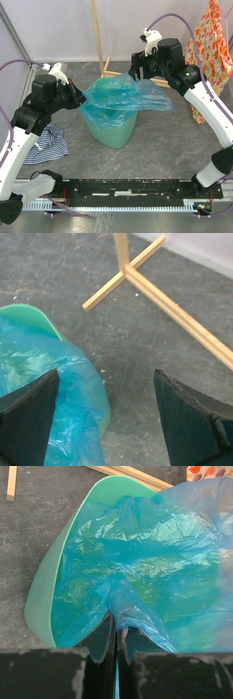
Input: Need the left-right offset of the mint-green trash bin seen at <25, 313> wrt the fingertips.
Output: Left by 100mm.
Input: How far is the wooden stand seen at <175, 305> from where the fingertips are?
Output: About 350mm.
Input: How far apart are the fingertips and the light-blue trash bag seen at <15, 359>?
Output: About 105mm.
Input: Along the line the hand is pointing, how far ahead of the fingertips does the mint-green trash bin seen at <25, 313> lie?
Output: About 113mm.
